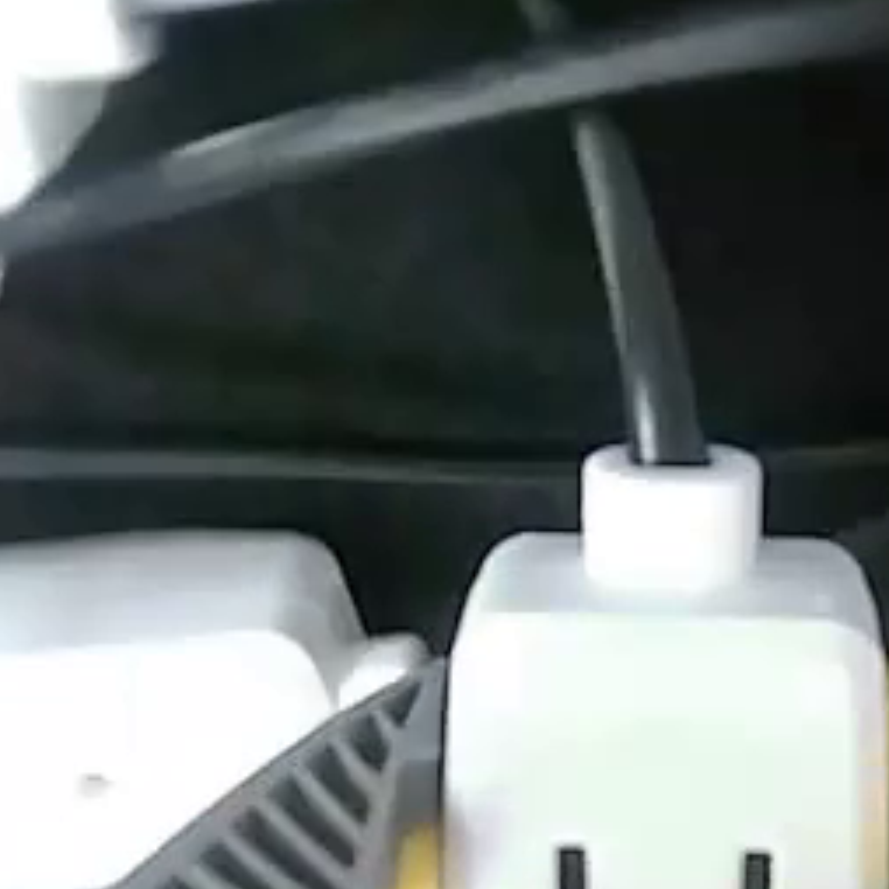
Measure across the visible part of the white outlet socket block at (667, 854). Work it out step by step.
Actual size ≈ 3.2 cm
Endpoints: (446, 854), (887, 854)
Size in pixels = 887 - 446 = 441 px
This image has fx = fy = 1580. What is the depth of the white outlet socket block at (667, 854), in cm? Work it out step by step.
Distance from the camera = focal length × actual size / size in pixels = 1580 × 3.2 / 441 = 11.5 cm
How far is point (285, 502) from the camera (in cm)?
15.6
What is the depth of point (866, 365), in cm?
14.6
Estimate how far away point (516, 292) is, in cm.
14.3
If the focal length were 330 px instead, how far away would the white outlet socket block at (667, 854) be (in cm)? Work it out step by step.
Distance from the camera = focal length × actual size / size in pixels = 330 × 3.2 / 441 = 2.4 cm
